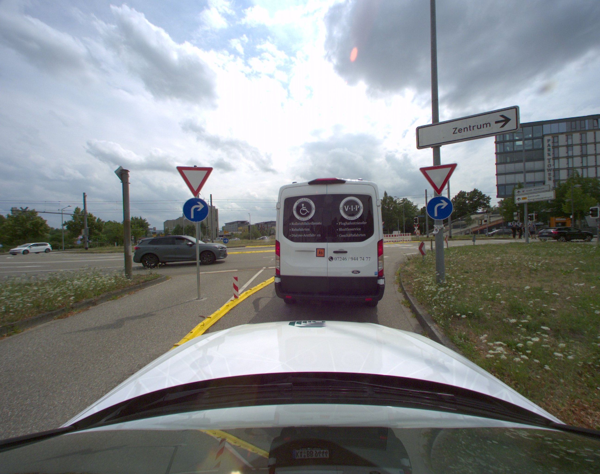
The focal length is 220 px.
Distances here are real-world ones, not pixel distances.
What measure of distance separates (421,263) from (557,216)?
65.8m

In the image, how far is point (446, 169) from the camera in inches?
220

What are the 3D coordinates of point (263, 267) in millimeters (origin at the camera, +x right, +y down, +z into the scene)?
(-1917, 1467, 10446)

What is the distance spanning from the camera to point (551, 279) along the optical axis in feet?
18.8

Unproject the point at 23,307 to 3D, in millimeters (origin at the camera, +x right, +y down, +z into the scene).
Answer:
(-5420, 1379, 4336)

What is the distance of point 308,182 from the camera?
4.13 m

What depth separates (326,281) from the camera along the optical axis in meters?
3.87

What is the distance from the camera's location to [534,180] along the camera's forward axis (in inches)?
2341

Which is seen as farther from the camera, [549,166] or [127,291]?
[549,166]

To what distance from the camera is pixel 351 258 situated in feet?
12.7

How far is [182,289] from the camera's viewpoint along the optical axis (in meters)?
6.50

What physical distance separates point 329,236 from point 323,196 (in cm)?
70

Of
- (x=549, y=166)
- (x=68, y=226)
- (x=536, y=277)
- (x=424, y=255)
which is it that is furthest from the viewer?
(x=549, y=166)

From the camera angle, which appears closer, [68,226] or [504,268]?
[504,268]

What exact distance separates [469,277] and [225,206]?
6.84 m

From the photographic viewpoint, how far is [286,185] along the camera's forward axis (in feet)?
13.8

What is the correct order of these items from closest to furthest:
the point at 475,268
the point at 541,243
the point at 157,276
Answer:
the point at 475,268 < the point at 157,276 < the point at 541,243

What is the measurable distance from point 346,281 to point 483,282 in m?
3.69

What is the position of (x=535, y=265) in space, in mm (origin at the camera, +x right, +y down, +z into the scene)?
(8077, 1032, 7832)

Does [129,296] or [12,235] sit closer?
[129,296]

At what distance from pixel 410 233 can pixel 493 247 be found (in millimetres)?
11708

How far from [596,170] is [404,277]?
88152 millimetres

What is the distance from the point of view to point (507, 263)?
8.47m
